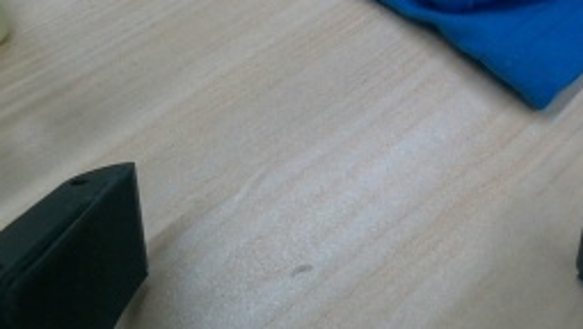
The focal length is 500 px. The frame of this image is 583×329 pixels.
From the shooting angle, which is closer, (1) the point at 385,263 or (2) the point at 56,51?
(1) the point at 385,263

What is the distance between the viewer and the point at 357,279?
0.099 meters

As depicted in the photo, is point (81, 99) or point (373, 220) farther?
point (81, 99)

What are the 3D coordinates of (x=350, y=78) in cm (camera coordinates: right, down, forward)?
(1.5, -2.2, 12.5)

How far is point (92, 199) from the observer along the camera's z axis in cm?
7.4

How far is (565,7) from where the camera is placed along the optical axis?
0.428 feet

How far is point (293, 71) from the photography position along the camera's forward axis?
127 mm

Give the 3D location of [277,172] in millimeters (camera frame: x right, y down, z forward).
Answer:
(-3, 2, 112)

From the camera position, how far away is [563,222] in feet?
0.337

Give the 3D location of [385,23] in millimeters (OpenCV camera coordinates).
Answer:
(26, -39, 134)

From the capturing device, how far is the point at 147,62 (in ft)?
0.429

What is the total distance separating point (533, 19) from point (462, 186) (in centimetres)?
5.5

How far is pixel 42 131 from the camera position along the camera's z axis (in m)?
0.121

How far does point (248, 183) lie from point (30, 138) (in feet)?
0.176

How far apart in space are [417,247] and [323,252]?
0.019 metres

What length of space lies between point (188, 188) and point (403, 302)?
0.052 meters

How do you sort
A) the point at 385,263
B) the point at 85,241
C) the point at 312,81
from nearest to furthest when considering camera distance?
the point at 85,241 → the point at 385,263 → the point at 312,81

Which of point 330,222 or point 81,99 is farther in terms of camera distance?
point 81,99

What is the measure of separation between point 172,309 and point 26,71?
0.076 metres

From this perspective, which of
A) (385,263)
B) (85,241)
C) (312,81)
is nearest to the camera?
(85,241)

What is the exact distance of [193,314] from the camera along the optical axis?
0.321ft

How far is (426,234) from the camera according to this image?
103 mm

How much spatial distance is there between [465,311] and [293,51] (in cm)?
7.6
